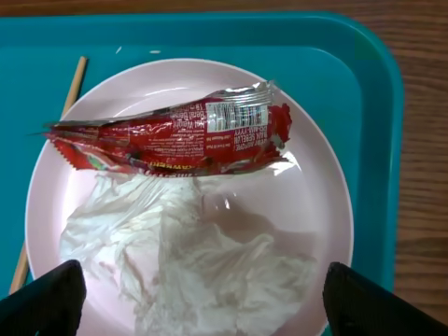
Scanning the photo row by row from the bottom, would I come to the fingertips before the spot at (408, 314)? No.
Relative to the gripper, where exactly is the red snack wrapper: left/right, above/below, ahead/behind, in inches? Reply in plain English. That's 0.5 inches left, 0.7 inches up and 3.0 inches forward.
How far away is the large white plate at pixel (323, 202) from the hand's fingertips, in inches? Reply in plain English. The gap is 3.7 inches.
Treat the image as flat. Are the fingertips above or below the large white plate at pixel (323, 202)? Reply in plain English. The fingertips appear below the large white plate at pixel (323, 202) in the image.
